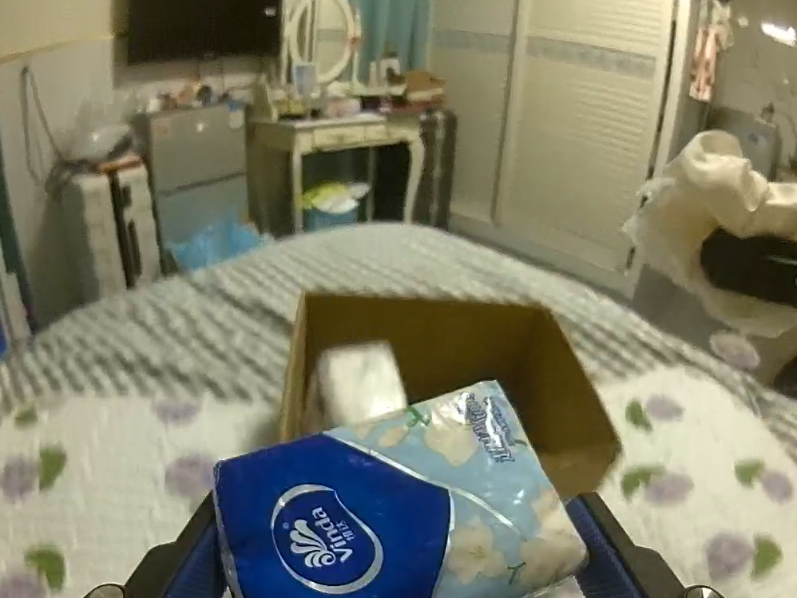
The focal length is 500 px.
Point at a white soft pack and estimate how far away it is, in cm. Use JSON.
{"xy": [363, 379], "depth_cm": 29.3}
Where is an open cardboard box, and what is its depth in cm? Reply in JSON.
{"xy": [559, 383], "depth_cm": 39.6}
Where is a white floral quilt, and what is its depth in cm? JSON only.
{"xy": [88, 471], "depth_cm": 32.8}
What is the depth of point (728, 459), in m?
0.372
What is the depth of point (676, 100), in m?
1.683
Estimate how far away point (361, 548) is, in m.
0.090
